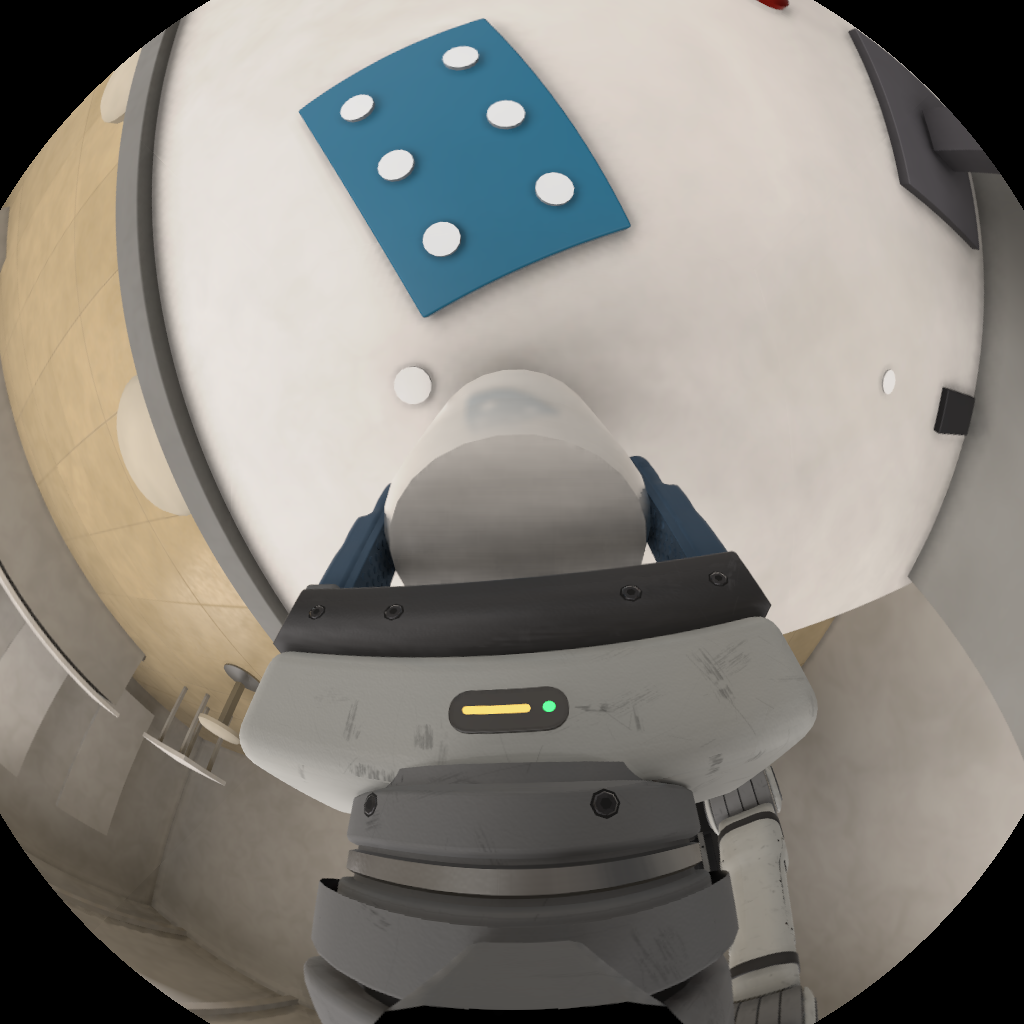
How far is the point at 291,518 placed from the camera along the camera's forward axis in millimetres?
279

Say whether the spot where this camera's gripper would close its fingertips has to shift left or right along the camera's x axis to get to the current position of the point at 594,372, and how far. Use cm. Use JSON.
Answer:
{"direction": "right", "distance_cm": 5.2}

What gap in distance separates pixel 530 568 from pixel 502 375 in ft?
0.299

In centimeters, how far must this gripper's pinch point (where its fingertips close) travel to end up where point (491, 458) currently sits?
6.2

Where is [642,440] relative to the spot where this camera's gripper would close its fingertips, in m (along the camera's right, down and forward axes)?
(0.092, -0.040, 0.080)

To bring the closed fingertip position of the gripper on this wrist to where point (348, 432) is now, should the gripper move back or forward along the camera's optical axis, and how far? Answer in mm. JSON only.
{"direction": "forward", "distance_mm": 75}

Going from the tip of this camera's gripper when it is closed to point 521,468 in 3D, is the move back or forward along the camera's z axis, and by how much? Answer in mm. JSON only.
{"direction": "back", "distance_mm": 60}

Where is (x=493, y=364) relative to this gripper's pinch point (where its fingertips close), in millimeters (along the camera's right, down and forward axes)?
(-14, -83, 53)

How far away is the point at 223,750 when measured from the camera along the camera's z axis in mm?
3598

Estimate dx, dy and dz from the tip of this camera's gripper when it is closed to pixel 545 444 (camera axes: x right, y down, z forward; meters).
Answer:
(0.007, -0.007, -0.064)

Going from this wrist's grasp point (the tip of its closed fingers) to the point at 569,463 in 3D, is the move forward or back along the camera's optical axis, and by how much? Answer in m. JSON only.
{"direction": "back", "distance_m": 0.061}

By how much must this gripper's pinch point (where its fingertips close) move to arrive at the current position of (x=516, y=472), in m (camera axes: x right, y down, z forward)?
(-0.001, 0.000, -0.059)

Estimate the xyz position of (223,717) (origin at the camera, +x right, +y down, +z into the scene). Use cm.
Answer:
(-201.3, 143.4, 162.7)

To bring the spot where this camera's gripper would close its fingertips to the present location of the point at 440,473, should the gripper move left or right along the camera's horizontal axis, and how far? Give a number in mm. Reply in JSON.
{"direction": "left", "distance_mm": 23}

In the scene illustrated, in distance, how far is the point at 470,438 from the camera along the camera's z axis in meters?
0.100

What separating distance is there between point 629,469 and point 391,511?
0.079 meters

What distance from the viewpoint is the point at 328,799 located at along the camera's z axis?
5.3 centimetres

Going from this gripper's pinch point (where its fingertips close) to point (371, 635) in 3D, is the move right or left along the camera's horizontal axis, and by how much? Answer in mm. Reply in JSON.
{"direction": "left", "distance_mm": 31}

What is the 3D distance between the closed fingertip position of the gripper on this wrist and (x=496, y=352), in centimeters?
10.3

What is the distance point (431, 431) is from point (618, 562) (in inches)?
3.10
